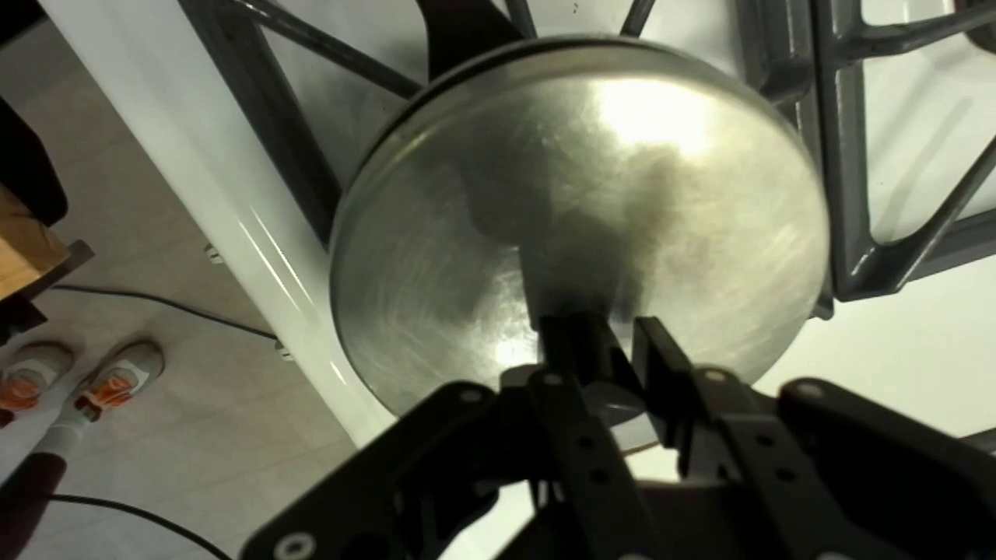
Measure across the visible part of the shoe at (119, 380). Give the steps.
Actual span ~ 11.4 cm
Opposite edges: (105, 359), (131, 398)
Apparent span = sqrt((131 - 105)**2 + (398 - 359)**2) = 47 px
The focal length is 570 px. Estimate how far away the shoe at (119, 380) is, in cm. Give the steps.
Distance = focal length * actual span / apparent span = 570 * 11.4 / 47 = 138.3 cm
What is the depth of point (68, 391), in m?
1.442
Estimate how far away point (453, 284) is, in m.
0.158
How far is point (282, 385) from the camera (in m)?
1.482
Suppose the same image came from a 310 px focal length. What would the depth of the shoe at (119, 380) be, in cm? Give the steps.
Distance = focal length * actual span / apparent span = 310 * 11.4 / 47 = 75.2 cm
